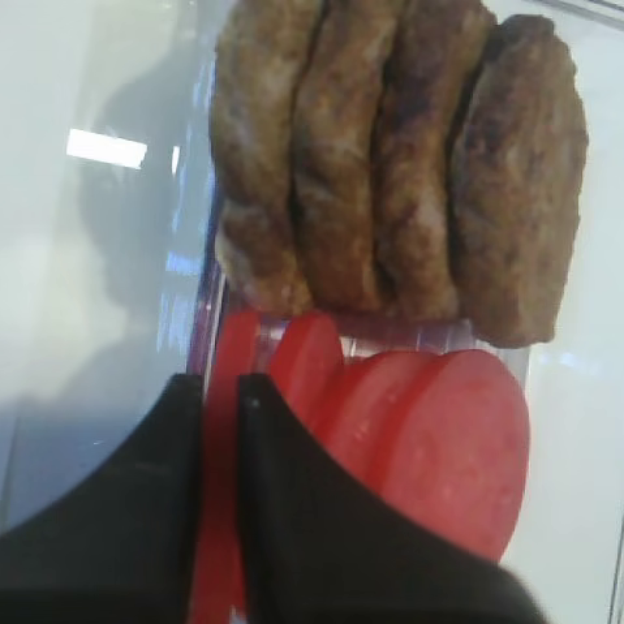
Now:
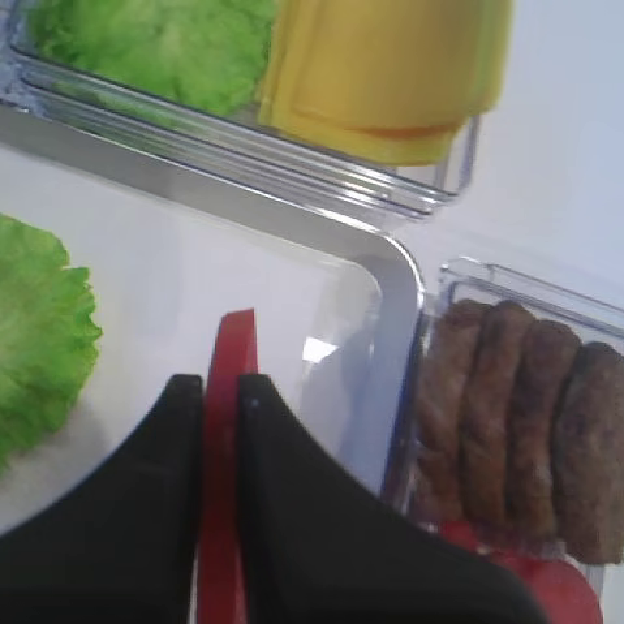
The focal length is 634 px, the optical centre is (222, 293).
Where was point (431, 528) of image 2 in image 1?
[265, 328]
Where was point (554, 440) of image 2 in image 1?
[450, 169]
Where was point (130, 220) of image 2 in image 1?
out of view
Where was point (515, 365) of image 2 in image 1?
[380, 40]
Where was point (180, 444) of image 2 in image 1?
on the gripper
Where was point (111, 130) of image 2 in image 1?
out of view
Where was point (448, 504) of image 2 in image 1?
[286, 289]
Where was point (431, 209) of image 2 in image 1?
out of view
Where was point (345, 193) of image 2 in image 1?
out of view
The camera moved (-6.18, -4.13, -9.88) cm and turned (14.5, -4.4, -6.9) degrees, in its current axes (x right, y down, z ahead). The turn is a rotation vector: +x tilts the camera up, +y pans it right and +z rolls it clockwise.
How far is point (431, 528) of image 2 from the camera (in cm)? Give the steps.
Same point in image 1: (265, 328)
Lens distortion: small
With the camera's turn undone = (265, 328) rotated by (-14.5, 4.4, 6.9) degrees = (303, 504)
Parallax in x = 303 − 431 = -128 px
Pixels from centre = 303 − 222 = 81 px
Depth = (focal length × move right − pixels from centre × move ahead) ÷ parallax = (634 × (-6.18) − 81 × (-9.88)) ÷ (-128) = (-3918.12 − (-800.28)) ÷ (-128) = -3117.84 ÷ (-128) = 24.4 cm
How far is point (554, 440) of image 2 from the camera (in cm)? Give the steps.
Same point in image 1: (450, 169)
Lens distortion: small
With the camera's turn undone = (450, 169) rotated by (-14.5, 4.4, 6.9) degrees = (508, 361)
Parallax in y = 361 − 440 = -79 px
Pixels from centre = 361 − 293 = 68 px
Depth = (focal length × move down − pixels from centre × move ahead) ÷ parallax = (634 × (-4.13) − 68 × (-9.88)) ÷ (-79) = (-2618.42 − (-671.84)) ÷ (-79) = -1946.58 ÷ (-79) = 24.6 cm
